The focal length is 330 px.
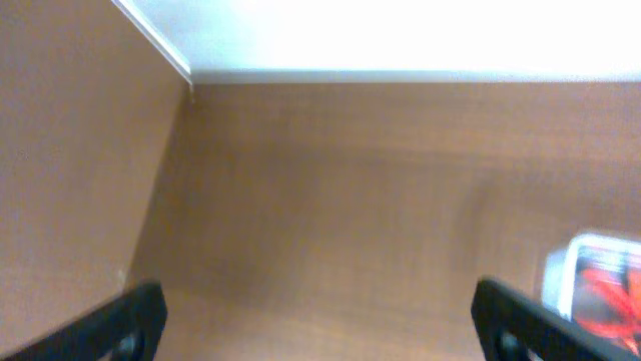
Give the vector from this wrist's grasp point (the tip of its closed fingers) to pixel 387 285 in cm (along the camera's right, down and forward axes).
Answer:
(9.3, 11.4, 36.6)

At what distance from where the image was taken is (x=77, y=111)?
1.564 feet

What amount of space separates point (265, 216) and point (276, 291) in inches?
4.81

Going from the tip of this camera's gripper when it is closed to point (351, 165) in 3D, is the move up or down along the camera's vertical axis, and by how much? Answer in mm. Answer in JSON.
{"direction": "up", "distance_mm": 59}

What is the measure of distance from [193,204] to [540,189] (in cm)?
55.7

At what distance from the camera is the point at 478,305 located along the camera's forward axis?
0.303ft

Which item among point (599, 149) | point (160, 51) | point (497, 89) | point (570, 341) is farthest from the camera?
point (160, 51)

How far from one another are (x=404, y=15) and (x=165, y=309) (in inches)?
17.80

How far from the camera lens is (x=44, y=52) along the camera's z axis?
16.95 inches

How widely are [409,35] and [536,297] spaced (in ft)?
1.280

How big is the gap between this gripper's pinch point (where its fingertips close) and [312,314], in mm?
410

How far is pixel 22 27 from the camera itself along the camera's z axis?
0.408 metres

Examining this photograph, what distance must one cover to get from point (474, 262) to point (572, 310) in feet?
0.399

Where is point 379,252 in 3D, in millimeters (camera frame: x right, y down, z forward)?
(83, 104, 480)

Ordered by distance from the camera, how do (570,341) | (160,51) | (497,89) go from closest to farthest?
(570,341), (497,89), (160,51)

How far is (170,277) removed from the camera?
1.801ft

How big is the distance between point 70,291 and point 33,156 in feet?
0.683

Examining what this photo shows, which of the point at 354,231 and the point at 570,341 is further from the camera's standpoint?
the point at 354,231

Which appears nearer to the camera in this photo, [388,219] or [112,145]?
[388,219]

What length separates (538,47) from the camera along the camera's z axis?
0.440m

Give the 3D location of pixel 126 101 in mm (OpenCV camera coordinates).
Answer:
(-335, -136, 552)

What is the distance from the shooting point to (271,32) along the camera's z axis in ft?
1.664

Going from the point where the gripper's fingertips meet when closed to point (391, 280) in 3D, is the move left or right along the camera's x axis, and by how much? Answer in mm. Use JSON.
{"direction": "right", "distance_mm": 98}

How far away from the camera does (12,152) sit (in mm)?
407

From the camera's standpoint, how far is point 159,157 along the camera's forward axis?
63.2cm

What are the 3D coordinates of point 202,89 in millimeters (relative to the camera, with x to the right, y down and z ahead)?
(-250, -191, 678)

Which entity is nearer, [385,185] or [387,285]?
[387,285]
